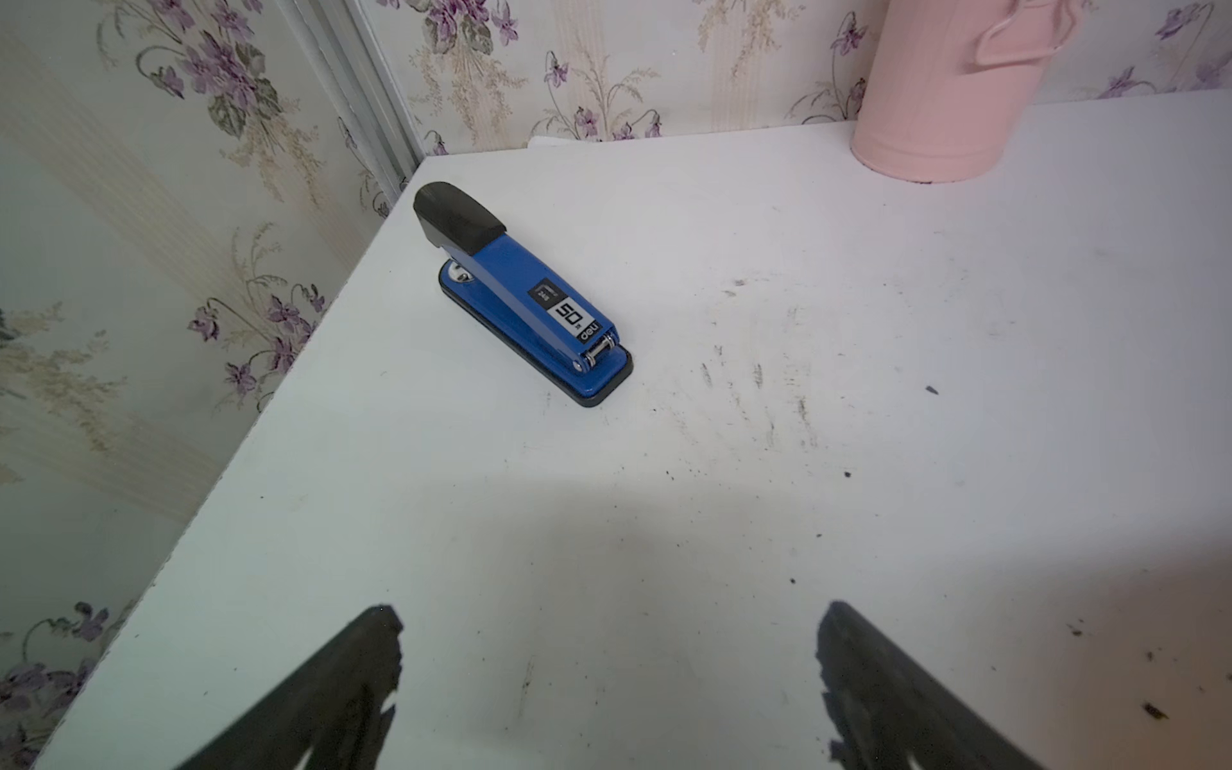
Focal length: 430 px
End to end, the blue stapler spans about 15.2 centimetres.
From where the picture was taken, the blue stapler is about 21.2 centimetres away.
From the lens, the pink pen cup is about 24.5 centimetres away.
